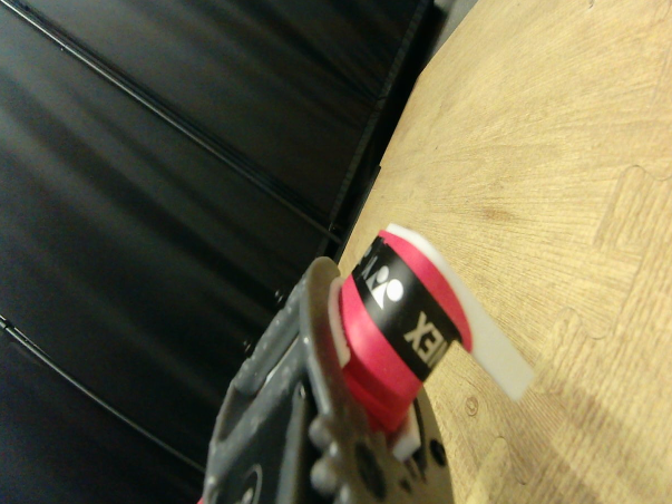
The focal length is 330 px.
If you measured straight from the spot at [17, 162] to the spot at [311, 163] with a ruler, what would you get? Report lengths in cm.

59.0 cm.

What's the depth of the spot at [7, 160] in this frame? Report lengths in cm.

61.9 cm.

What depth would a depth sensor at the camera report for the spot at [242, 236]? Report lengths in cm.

63.0 cm.

